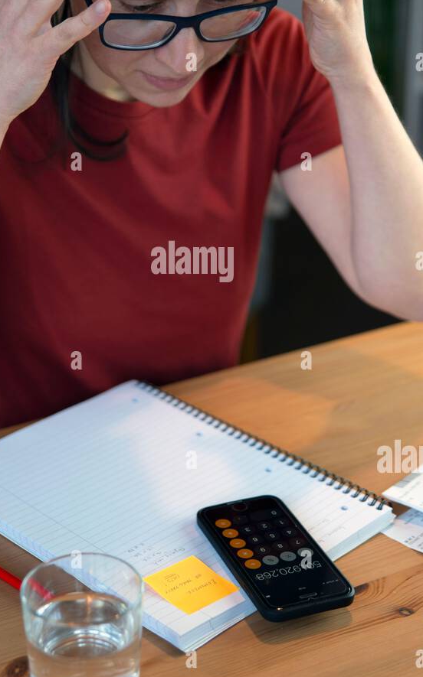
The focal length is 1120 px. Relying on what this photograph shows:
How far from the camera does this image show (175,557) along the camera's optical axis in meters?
0.92

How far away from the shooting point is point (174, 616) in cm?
85

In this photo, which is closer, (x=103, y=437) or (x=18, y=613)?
(x=18, y=613)

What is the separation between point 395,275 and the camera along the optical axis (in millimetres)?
1328

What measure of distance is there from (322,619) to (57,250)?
575mm

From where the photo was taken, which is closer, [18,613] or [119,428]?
[18,613]

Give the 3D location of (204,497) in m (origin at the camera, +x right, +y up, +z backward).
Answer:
(-0.01, -0.14, -1.01)

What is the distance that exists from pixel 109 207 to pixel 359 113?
305 mm

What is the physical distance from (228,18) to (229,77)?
0.85ft

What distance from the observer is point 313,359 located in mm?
1326

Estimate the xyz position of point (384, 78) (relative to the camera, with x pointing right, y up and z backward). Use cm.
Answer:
(54, 82, -350)

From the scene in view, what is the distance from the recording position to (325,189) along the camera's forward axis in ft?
4.55

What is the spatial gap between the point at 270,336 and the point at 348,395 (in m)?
1.64

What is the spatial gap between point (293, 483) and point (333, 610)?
17 cm

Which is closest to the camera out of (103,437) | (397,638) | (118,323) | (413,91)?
(397,638)

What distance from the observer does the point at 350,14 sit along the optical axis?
3.81 feet

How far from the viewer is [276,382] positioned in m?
1.27

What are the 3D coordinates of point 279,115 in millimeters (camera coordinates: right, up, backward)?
(85, 280, -1394)

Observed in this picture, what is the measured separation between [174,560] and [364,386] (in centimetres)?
42

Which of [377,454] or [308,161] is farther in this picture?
[308,161]

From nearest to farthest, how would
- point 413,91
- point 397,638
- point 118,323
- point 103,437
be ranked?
point 397,638 → point 103,437 → point 118,323 → point 413,91

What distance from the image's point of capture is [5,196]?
4.04ft

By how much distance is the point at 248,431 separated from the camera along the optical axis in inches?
45.6
